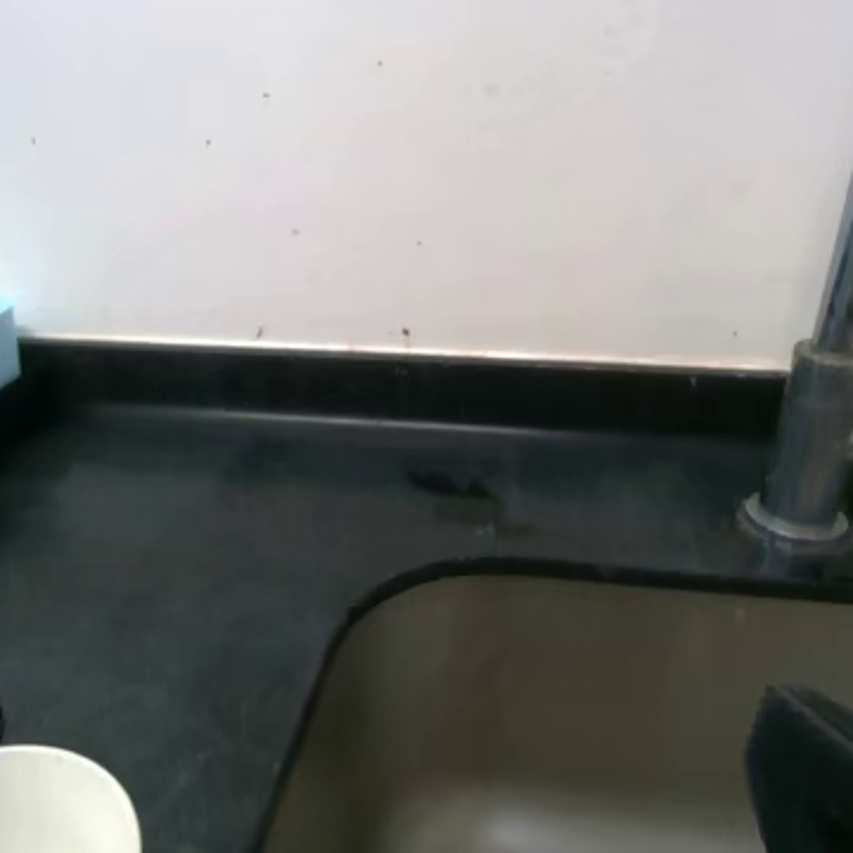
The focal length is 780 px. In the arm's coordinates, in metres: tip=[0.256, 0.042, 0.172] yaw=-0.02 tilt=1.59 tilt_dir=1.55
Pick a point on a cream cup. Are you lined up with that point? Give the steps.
Cream cup: pixel (62, 802)
Spot straight below the gripper: below the picture
Error right in the picture ≈ -0.080 m
Error up in the picture ≈ 0.050 m
Picture right, in the arm's axes = (cos(yaw), sin(yaw)) = (cos(-0.02), sin(-0.02)) = (1.000, -0.020)
Picture up, in the arm's axes = (-sin(yaw), cos(yaw)) = (0.020, 1.000)
Move = error right · picture right + error up · picture up = -0.080 · (1.000, -0.020) + 0.050 · (0.020, 1.000) = (-0.079, 0.052) m
Target = tip + move = (0.256, 0.042) + (-0.079, 0.052) = (0.177, 0.094) m
Distance to move = √((-0.079)² + 0.052²) = 0.095 m
Lined up (within 0.02 m)? 0.095 ≥ 0.02, so no
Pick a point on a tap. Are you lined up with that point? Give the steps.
Tap: pixel (851, 283)
Spot straight below the gripper: below the picture
Error right in the picture ≈ 0.211 m
Error up in the picture ≈ 0.279 m
Picture right, in the arm's axes = (cos(yaw), sin(yaw)) = (cos(-0.02), sin(-0.02)) = (1.000, -0.020)
Picture up, in the arm's axes = (-sin(yaw), cos(yaw)) = (0.020, 1.000)
Move = error right · picture right + error up · picture up = 0.211 · (1.000, -0.020) + 0.279 · (0.020, 1.000) = (0.217, 0.275) m
Target = tip + move = (0.256, 0.042) + (0.217, 0.275) = (0.473, 0.317) m
Distance to move = √(0.217² + 0.275²) = 0.350 m
Lined up (within 0.02 m)? 0.350 ≥ 0.02, so no
